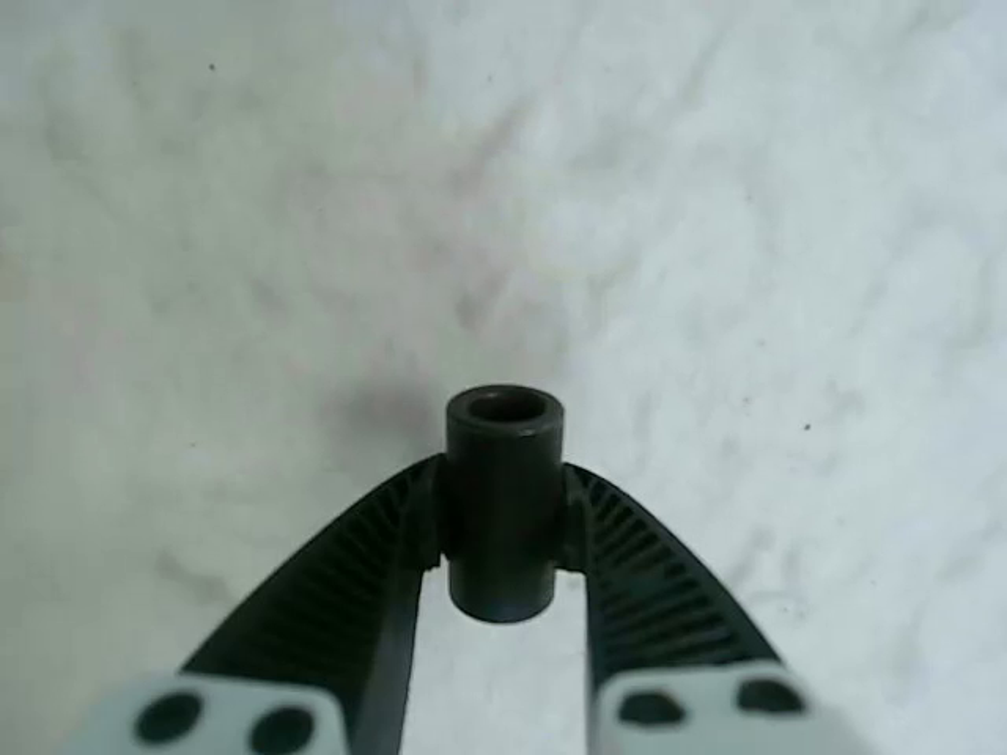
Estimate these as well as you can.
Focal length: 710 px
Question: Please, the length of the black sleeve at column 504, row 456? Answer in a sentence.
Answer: The longest side of the black sleeve at column 504, row 456 is approximately 4.2 centimetres.

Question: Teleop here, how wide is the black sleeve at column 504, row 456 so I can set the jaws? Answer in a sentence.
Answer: The estimated width of the black sleeve at column 504, row 456 is 1.8 centimetres.

